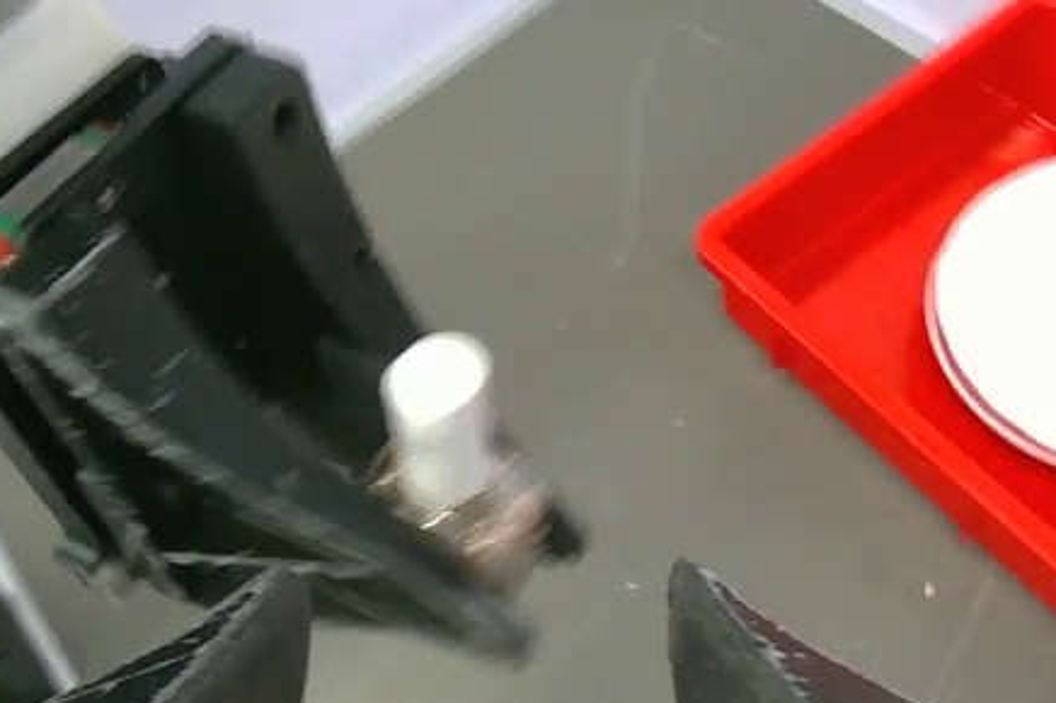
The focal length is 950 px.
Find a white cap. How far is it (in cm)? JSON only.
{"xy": [434, 386], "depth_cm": 16.2}
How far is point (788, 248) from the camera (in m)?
0.59
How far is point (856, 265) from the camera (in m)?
0.61
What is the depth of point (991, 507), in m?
0.45
